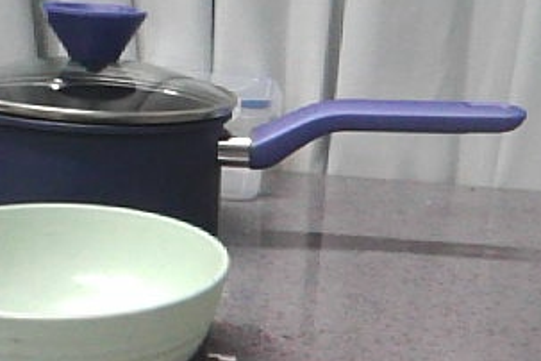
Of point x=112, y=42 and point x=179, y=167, point x=179, y=167 is lower.
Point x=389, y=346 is 0.0 cm above the countertop.
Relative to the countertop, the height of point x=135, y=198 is 4.5 cm.
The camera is 16.9 cm above the countertop.
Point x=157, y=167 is 6.3 cm above the countertop.
